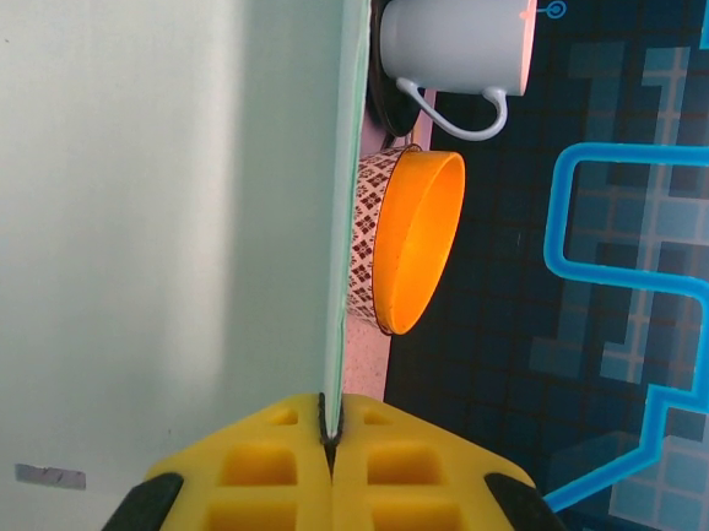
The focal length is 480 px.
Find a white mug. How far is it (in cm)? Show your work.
Location: (458, 37)
Endpoints: (382, 55), (530, 55)
Apparent size = 530 - 382 = 148 px
Physical size ≈ 10.5 cm
Distance from the camera = focal length × physical size / apparent size = 480 × 10.5 / 148 = 34.1 cm
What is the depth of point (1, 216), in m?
0.15
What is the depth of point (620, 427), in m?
0.45
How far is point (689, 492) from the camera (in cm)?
42.8
